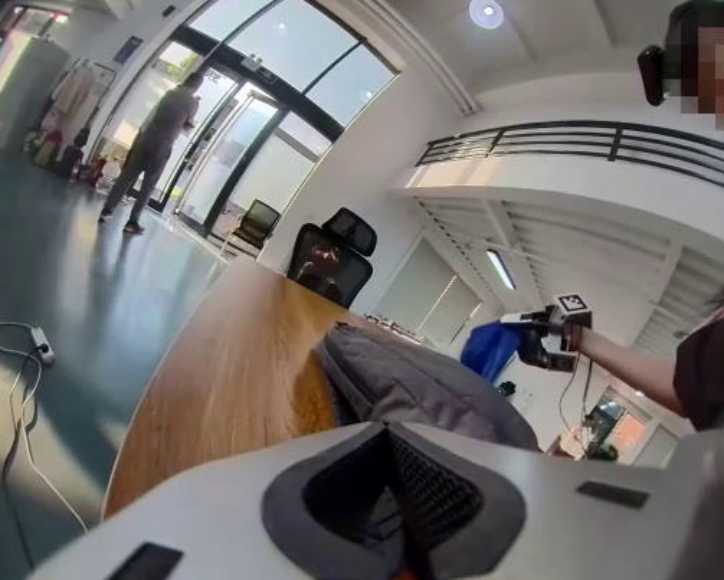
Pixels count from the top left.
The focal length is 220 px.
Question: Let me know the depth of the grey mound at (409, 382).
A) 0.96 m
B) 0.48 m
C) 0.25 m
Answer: C) 0.25 m

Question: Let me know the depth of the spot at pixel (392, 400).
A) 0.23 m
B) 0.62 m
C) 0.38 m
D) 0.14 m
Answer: A) 0.23 m

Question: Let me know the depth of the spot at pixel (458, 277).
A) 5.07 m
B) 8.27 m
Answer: A) 5.07 m

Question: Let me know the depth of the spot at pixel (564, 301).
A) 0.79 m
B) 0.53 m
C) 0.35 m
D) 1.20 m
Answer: C) 0.35 m

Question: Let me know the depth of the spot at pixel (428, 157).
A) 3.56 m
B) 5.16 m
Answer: A) 3.56 m

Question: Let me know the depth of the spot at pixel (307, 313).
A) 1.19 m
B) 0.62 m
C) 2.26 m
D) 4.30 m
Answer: B) 0.62 m

